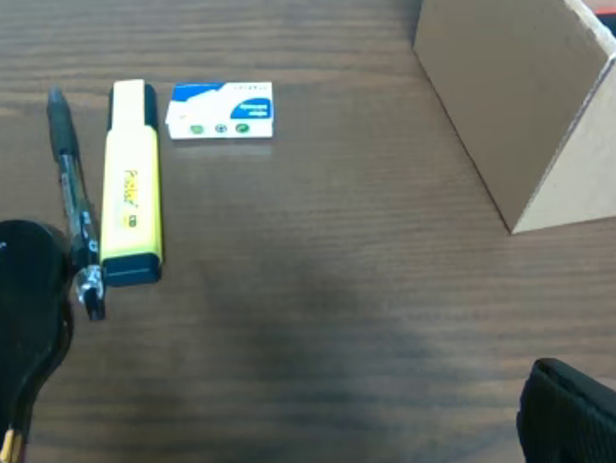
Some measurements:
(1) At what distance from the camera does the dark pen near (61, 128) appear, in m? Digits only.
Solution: 0.283
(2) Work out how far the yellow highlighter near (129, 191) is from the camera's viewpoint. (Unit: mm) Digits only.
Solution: 249
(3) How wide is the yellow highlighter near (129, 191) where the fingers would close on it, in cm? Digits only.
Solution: 2.5
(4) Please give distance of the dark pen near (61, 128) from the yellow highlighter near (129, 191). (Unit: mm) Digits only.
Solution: 64
